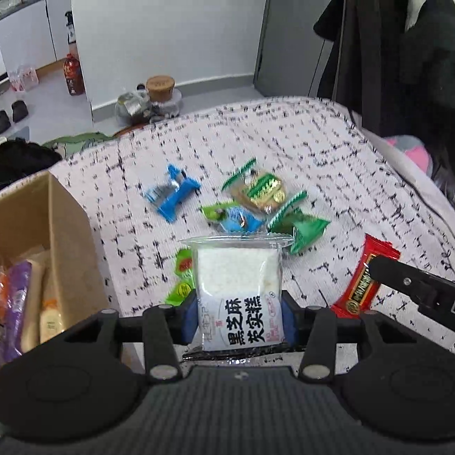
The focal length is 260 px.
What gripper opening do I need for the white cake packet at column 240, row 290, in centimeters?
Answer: 4.5 cm
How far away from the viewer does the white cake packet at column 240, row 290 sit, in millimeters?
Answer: 135 mm
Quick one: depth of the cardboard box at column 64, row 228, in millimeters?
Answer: 175 mm
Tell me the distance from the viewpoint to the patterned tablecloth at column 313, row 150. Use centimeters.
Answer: 34.9 cm
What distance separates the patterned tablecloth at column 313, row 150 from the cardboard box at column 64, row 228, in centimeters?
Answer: 32.2 cm
